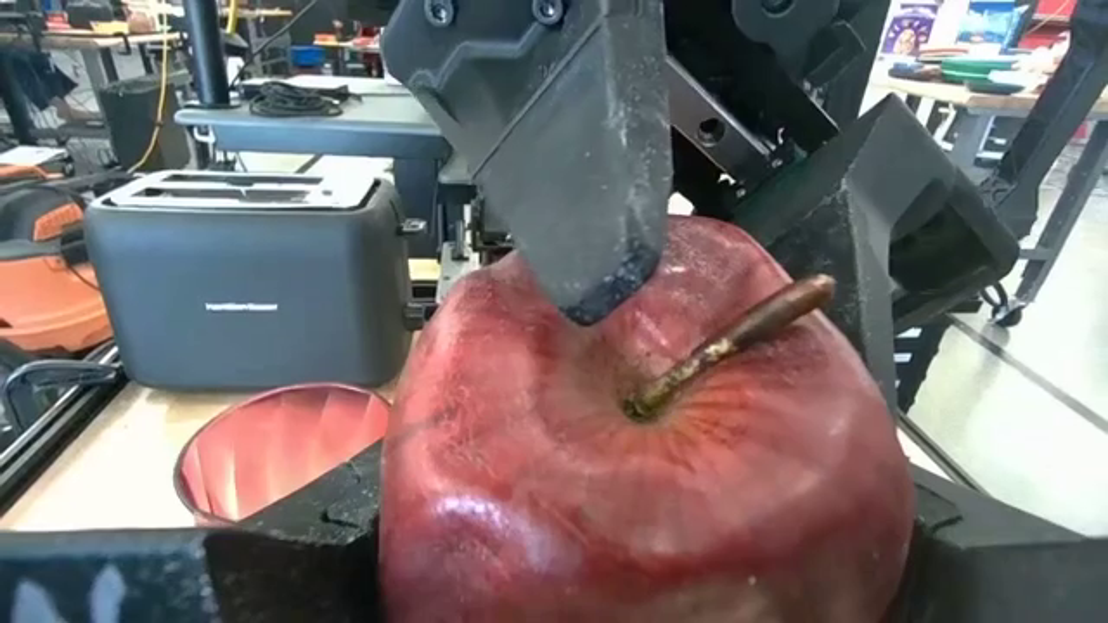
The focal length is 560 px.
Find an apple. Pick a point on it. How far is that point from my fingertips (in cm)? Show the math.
Where the fingertips would meet: pixel (611, 415), depth ~ 11.0 cm
Apple: pixel (710, 507), depth ~ 5.5 cm
Ahead = object depth - fingertip depth = 5.5 - 11.0 = -5.5 cm
Right of the fingertips ~ 0.5 cm
Down from the fingertips ~ 0.0 cm
Straight-line distance = sqrt(ahead**2 + right**2 + down**2) = sqrt((-5.5)**2 + 0.5**2 + 0.0**2) = 5.5 cm
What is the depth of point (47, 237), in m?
1.738
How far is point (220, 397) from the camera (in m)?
0.507
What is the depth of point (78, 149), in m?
3.598
